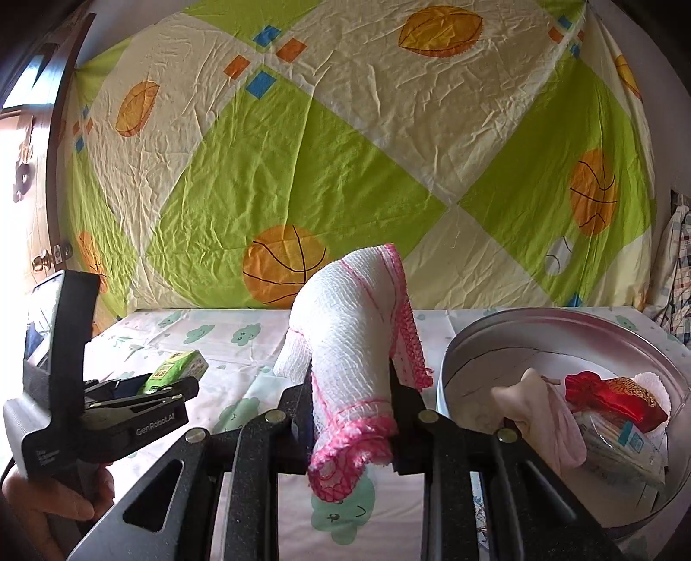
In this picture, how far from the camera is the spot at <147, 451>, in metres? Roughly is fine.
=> Approximately 0.17 metres.
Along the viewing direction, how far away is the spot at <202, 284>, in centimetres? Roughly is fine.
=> Approximately 43 centimetres.
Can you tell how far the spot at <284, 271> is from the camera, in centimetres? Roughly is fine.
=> Approximately 40 centimetres.
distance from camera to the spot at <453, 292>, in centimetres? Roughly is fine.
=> Approximately 41 centimetres.
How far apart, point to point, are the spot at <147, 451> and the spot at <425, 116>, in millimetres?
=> Approximately 505 millimetres.
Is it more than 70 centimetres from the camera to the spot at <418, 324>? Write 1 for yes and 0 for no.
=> 0
